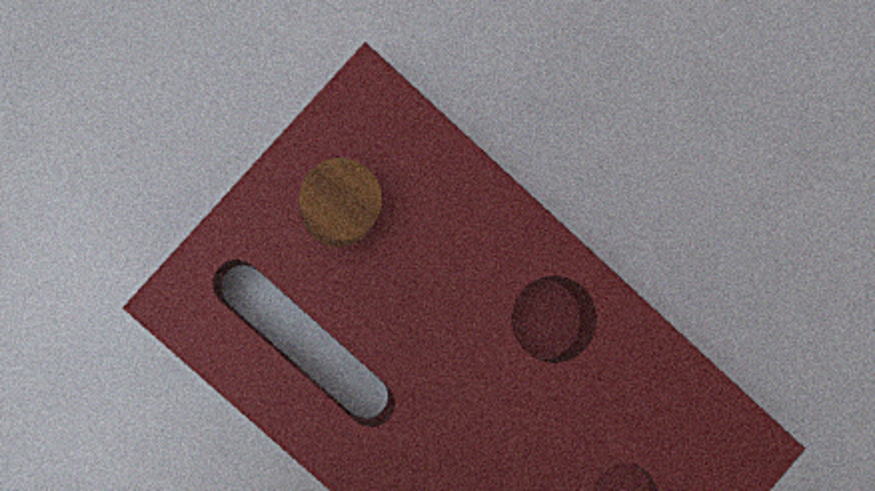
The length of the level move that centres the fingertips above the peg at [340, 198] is 58mm.
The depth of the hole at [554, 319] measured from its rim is 9mm.
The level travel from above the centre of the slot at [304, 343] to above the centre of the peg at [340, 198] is 21mm.
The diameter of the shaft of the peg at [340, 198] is 12mm.
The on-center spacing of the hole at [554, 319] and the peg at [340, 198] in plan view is 38mm.
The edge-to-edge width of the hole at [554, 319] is 14mm.
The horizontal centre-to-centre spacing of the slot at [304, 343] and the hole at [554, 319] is 40mm.
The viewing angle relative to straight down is 10 deg.
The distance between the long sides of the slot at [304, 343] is 7mm.
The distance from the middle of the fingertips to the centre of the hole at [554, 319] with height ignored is 57mm.
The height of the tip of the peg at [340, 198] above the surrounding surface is 11mm.
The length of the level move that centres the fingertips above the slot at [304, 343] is 37mm.
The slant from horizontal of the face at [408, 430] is 0 deg.
